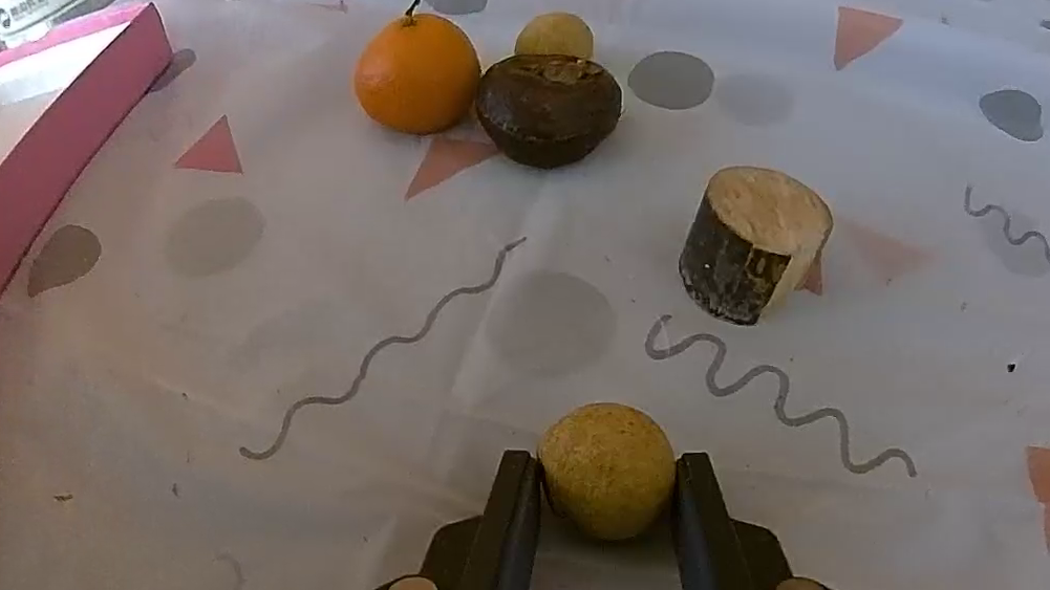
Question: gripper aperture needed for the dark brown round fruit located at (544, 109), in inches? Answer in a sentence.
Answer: A gripper closing on the dark brown round fruit located at (544, 109) needs an opening of about 1.7 inches.

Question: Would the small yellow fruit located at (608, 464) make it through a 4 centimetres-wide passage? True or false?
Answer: True.

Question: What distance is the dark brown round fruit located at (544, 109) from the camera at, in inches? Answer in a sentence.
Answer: Measured from the camera, the dark brown round fruit located at (544, 109) is 7.0 inches away.

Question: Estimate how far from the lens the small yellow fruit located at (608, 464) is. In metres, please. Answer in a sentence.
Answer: From the lens, the small yellow fruit located at (608, 464) is about 0.109 metres away.

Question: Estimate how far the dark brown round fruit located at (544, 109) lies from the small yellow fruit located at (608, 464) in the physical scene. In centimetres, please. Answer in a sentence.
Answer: In the real scene, the small yellow fruit located at (608, 464) and the dark brown round fruit located at (544, 109) are separated by 10.8 centimetres, point to point.

